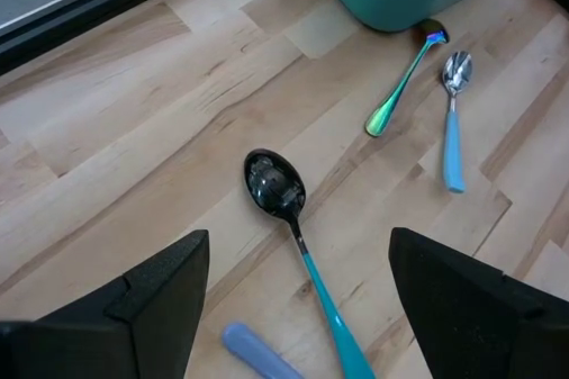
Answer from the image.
Prompt: A vertical partition drawn in the image halfway between the blue handle at 452,150 and the teal handle at 348,357 splits the picture in two. Which part holds the blue handle at 452,150: left or right?
Response: right

Prompt: From the camera's angle, does the teal handle at 348,357 head right if it's pushed away from the blue handle at 452,150?
Response: no

